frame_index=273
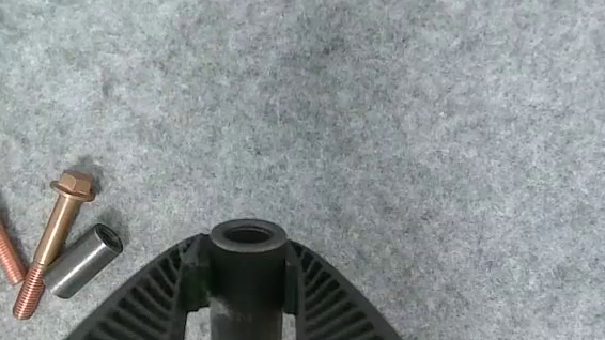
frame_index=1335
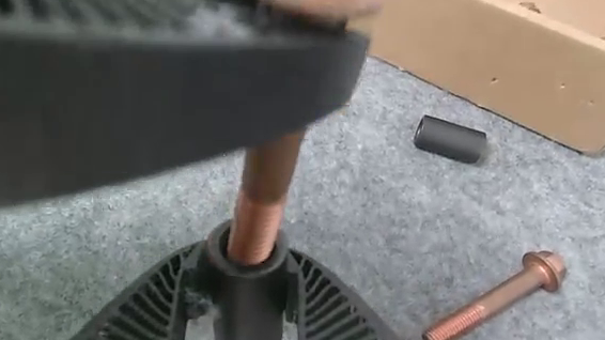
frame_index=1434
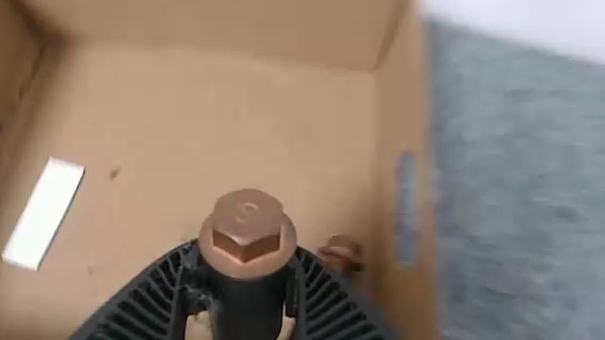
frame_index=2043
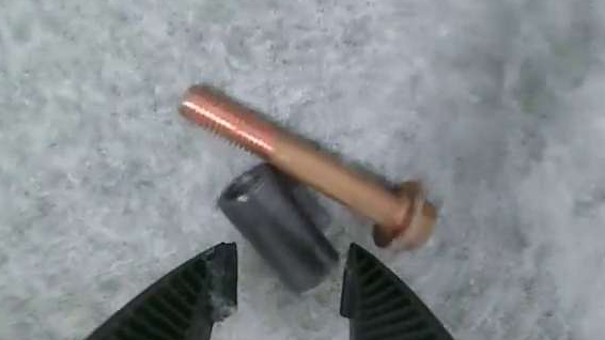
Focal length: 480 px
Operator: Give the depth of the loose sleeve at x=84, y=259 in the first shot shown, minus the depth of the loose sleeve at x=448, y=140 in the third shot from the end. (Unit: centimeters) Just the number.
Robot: -4.1
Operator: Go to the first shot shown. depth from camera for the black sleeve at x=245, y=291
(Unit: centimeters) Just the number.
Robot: 12.1
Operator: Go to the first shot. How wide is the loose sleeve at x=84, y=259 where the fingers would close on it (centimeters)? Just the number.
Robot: 1.7
